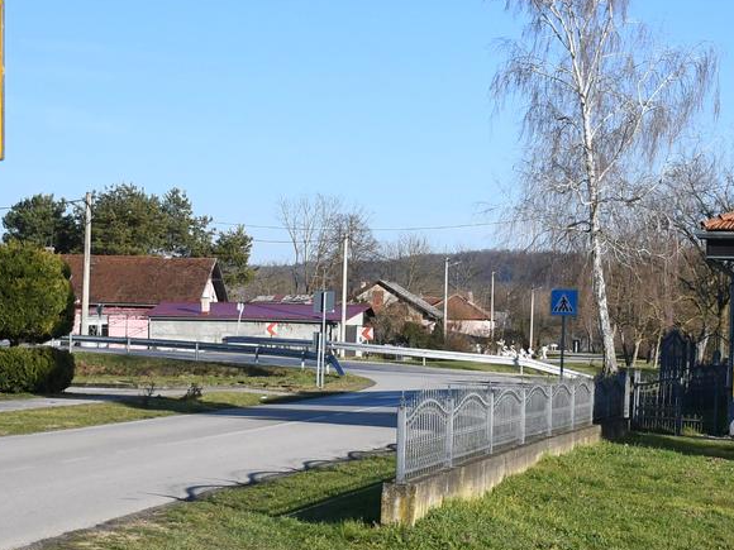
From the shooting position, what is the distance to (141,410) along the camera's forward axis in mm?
33731

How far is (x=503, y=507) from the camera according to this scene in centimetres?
1625

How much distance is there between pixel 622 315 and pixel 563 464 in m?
35.7

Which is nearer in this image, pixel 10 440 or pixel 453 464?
pixel 453 464

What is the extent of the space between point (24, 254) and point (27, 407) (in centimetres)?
438

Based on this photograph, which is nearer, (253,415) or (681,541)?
(681,541)

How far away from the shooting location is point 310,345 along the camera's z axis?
59117 millimetres

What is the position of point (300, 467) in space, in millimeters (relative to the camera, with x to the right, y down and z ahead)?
(-840, 2474, 20830)

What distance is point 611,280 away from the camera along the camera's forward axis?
45295 millimetres

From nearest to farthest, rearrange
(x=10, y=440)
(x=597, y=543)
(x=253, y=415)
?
(x=597, y=543) < (x=10, y=440) < (x=253, y=415)

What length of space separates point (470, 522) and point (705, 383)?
63.1 ft

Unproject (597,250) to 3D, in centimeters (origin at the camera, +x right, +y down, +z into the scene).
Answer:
(593, -61, 4111)

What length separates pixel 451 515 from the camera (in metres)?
15.1

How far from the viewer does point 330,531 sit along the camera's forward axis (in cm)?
1481

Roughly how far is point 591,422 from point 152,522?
1170cm

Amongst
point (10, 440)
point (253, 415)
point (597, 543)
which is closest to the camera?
point (597, 543)

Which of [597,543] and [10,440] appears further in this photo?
[10,440]

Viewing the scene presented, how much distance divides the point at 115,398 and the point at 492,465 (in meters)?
20.8

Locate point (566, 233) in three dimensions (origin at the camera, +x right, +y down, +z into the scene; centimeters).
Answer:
(520, -108, 4185)

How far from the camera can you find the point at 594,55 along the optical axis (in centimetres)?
4151

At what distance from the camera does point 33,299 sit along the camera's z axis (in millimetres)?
35306

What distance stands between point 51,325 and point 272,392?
9.28 m

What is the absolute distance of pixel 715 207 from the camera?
5329cm
